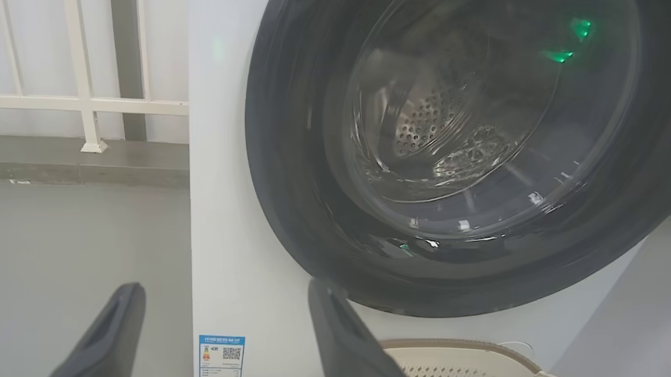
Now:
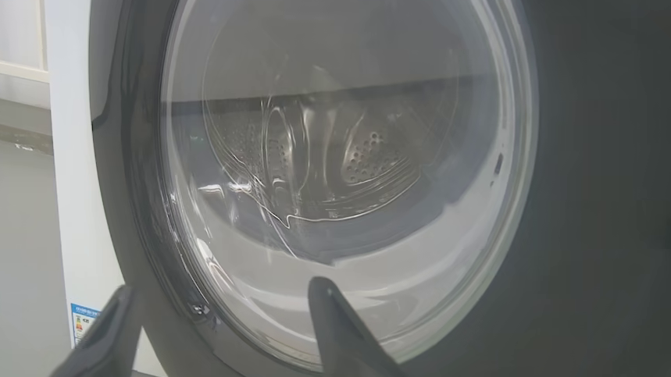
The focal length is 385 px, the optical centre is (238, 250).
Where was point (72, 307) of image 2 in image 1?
[200, 338]
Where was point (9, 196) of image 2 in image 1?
[33, 236]
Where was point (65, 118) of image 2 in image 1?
[208, 148]
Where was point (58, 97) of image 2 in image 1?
[201, 127]
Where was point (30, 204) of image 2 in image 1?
[59, 240]
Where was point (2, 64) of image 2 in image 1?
out of view
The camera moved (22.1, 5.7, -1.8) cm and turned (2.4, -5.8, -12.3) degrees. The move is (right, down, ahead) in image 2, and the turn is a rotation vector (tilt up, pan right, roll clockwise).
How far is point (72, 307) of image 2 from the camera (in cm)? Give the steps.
Same point in image 1: (200, 338)
Lens distortion: small
With the camera's turn undone = (200, 338) rotated by (-2.4, 5.8, 12.3) degrees = (219, 348)
Disparity in x = 219 − 72 = 147 px
Pixels from centre = 219 − 238 = -19 px
Depth = (focal length × move right − pixels from centre × move ahead) ÷ disparity = (385 × 22.1 − (-19) × (-1.8)) ÷ 147 = (8508.5 − 34.2) ÷ 147 = 8474.3 ÷ 147 = 57.6 cm
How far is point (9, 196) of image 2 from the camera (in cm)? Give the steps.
Same point in image 1: (33, 236)
Lens distortion: small
With the camera's turn undone = (33, 236) rotated by (-2.4, 5.8, 12.3) degrees = (86, 215)
Disparity in x = 86 − 9 = 77 px
Pixels from centre = 86 − 238 = -152 px
Depth = (focal length × move right − pixels from centre × move ahead) ÷ disparity = (385 × 22.1 − (-152) × (-1.8)) ÷ 77 = (8508.5 − 273.6) ÷ 77 = 8234.9 ÷ 77 = 106.9 cm
